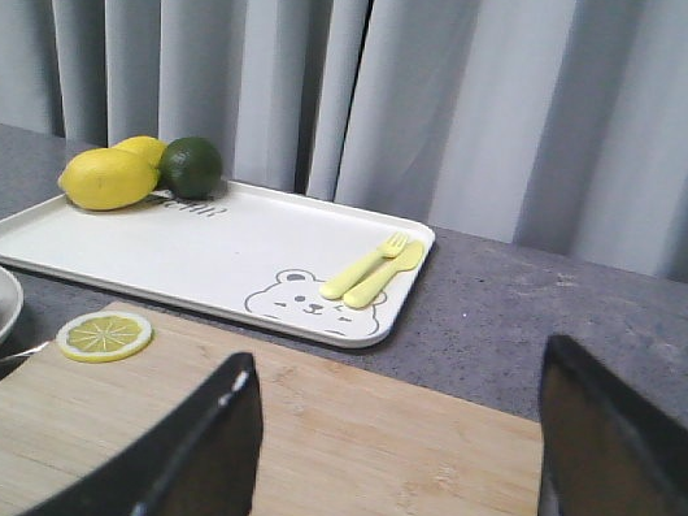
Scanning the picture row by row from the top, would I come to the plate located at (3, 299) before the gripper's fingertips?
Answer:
Yes.
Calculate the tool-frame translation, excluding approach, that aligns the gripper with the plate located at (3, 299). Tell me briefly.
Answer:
Move the gripper 278mm left and 142mm down.
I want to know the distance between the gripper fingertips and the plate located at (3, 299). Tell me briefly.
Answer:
It's 440mm.
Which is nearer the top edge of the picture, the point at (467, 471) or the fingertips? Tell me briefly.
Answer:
The fingertips are nearer the top of the picture than the point at (467, 471).
